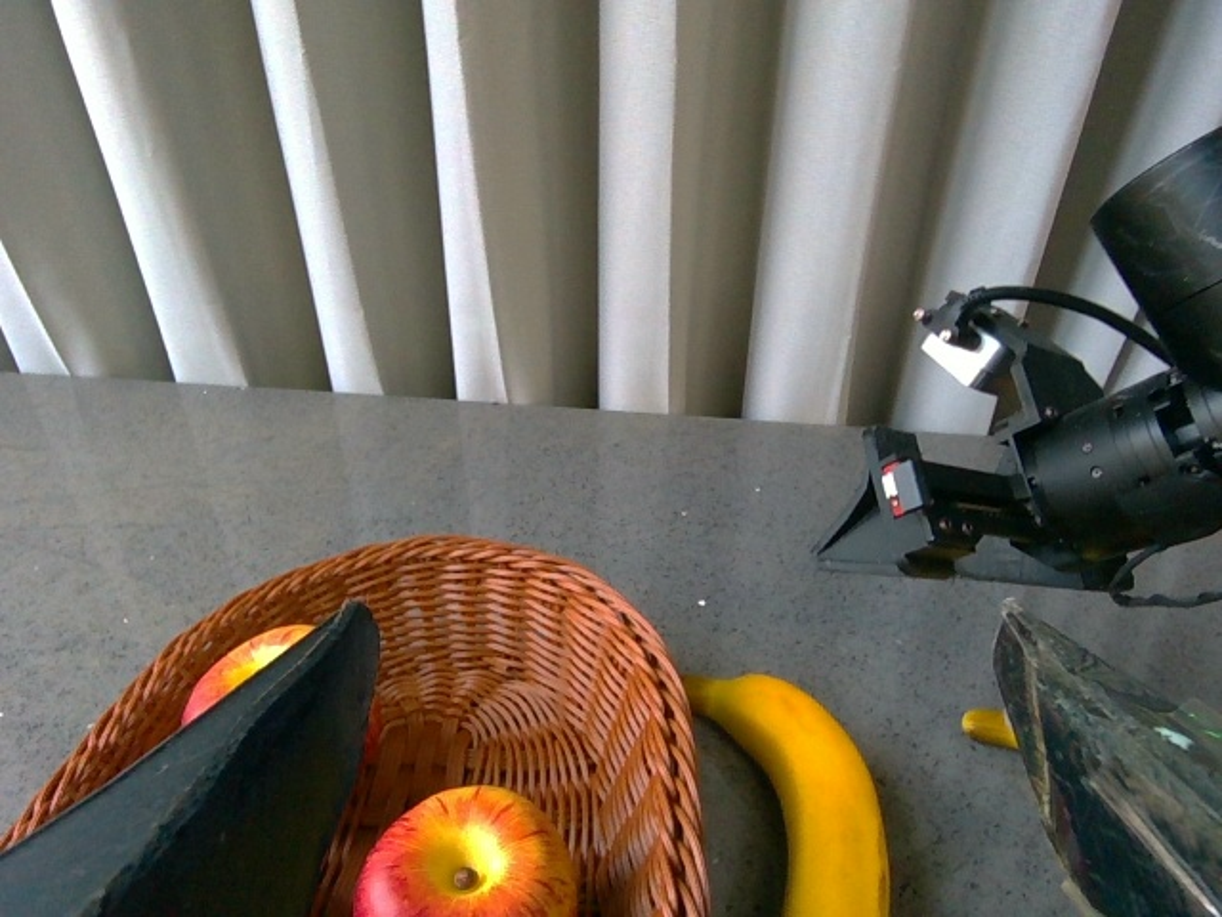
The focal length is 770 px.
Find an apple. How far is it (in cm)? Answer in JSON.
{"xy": [478, 851], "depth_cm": 24.7}
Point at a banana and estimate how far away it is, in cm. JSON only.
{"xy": [783, 726], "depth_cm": 34.8}
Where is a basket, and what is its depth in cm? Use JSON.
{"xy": [527, 682], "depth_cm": 39.0}
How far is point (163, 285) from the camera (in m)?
0.653
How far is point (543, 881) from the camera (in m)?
0.240
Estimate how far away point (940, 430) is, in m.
0.659
